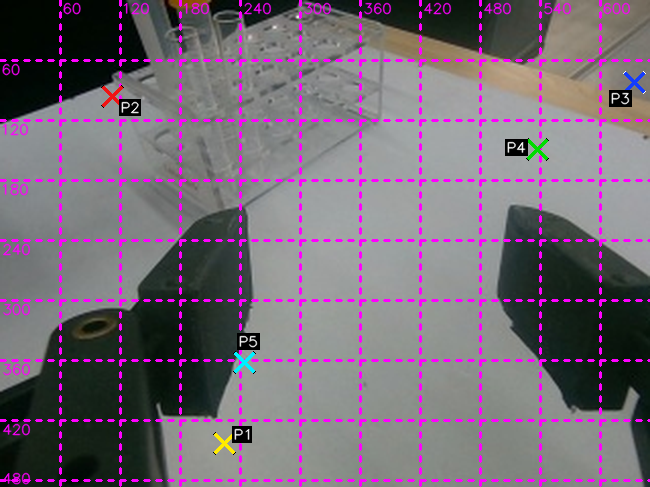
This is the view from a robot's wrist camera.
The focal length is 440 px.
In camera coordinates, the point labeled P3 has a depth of 175.3cm.
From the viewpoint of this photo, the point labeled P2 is 39.7cm away.
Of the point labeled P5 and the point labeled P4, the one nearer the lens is the point labeled P5.
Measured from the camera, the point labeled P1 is 18.0cm away.
